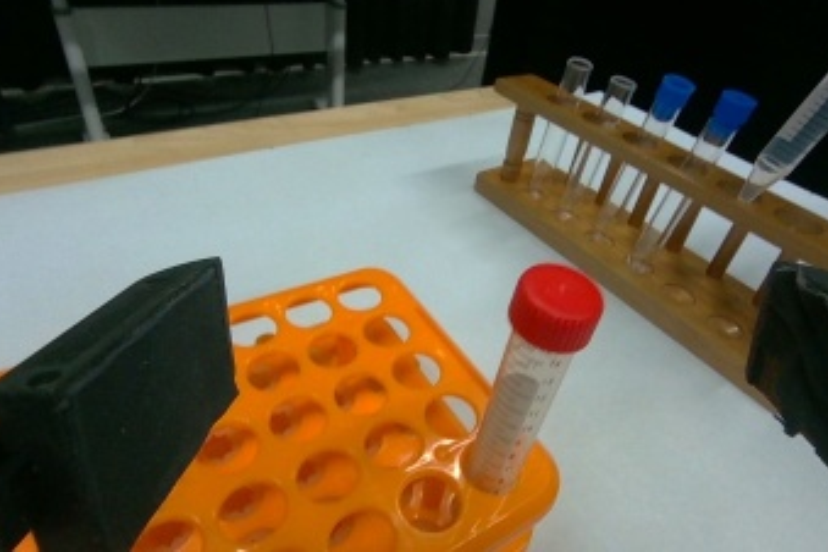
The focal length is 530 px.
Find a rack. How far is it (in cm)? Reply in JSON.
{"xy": [690, 296], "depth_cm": 30.9}
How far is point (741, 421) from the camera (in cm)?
25.7
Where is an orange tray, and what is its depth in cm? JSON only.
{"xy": [323, 472], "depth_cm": 16.4}
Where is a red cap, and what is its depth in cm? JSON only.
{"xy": [555, 306], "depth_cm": 11.9}
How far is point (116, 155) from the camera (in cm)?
41.2
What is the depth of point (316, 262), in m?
0.310
